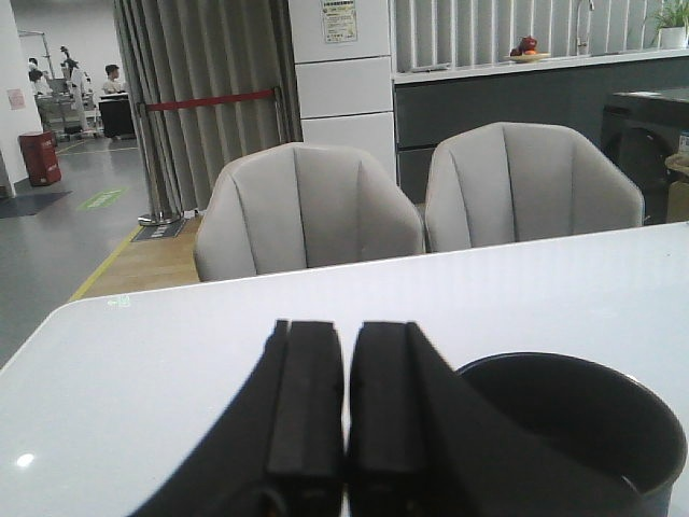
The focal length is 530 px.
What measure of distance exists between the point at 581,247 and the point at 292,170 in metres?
0.632

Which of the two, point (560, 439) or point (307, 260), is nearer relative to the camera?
point (560, 439)

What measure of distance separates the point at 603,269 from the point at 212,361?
1.970 feet

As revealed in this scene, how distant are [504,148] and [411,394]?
49.38 inches

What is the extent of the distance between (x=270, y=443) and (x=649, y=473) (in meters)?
0.420

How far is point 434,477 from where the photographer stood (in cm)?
7.5

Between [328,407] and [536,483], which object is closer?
[536,483]

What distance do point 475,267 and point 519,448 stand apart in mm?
828

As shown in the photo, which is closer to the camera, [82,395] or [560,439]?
[560,439]

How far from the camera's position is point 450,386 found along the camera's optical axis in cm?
8.5

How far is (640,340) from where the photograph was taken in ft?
2.083

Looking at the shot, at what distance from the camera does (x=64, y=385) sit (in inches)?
25.57

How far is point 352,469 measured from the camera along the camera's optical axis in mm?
80

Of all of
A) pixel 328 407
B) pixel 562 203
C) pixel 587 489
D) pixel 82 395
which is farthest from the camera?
pixel 562 203

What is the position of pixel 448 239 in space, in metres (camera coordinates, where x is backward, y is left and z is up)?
(-1.164, -0.227, -0.011)

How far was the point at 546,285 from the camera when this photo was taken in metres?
0.794

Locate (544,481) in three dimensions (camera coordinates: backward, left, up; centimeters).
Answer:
(-6.4, -2.4, -3.0)

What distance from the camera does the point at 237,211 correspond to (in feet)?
3.756

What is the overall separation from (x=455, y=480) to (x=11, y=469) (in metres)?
0.597

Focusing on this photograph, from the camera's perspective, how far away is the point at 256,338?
717 millimetres

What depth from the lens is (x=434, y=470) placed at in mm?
75

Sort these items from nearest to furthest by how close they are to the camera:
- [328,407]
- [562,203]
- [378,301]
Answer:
[328,407]
[378,301]
[562,203]

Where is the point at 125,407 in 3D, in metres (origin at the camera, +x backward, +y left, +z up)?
(-0.598, 0.247, -0.194)
